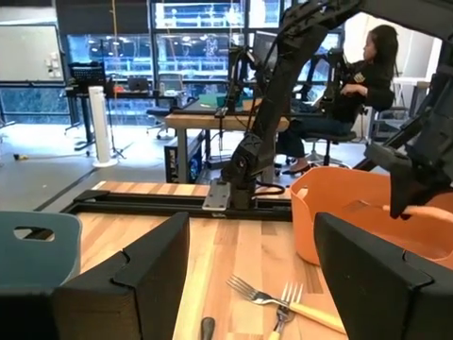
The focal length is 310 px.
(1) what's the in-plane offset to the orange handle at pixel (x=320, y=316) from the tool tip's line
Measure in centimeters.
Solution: Right by 10.9 centimeters, then down by 24.1 centimeters.
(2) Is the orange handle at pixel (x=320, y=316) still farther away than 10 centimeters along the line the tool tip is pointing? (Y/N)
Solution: Y.
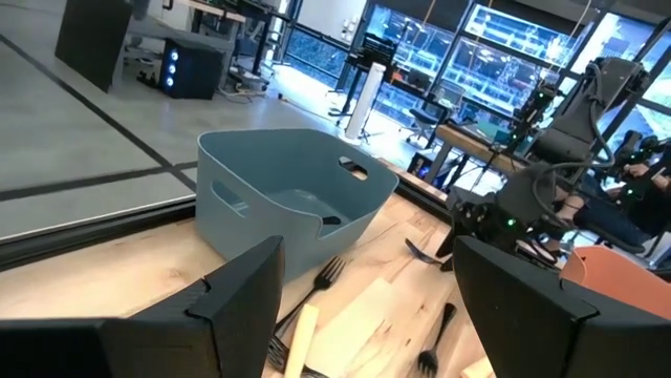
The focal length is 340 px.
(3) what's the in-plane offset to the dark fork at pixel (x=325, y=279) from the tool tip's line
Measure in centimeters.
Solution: Left by 2.8 centimeters, then down by 19.4 centimeters.
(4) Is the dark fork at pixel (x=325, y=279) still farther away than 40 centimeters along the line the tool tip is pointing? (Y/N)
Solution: N.
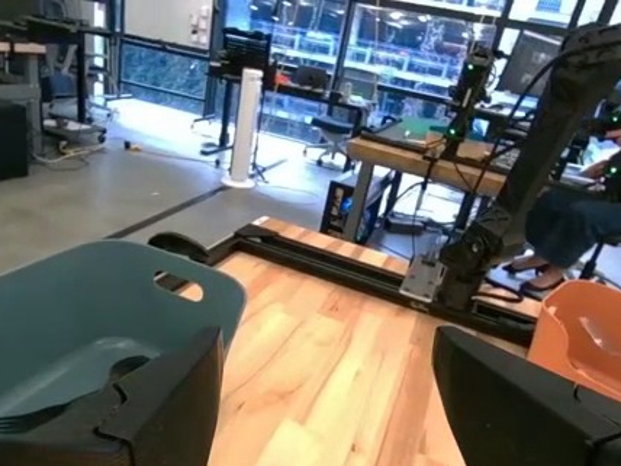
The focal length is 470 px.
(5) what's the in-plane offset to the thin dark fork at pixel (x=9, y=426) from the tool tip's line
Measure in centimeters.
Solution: Left by 24.3 centimeters, then down by 20.4 centimeters.
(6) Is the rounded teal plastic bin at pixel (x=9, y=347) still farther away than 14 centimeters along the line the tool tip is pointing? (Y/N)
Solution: Y.
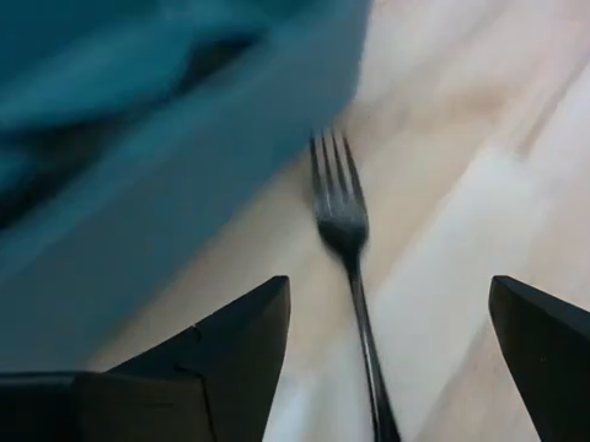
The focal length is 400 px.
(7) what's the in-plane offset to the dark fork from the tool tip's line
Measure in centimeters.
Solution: Left by 1.6 centimeters, then up by 0.0 centimeters.
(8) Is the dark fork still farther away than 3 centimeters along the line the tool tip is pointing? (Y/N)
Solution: Y.
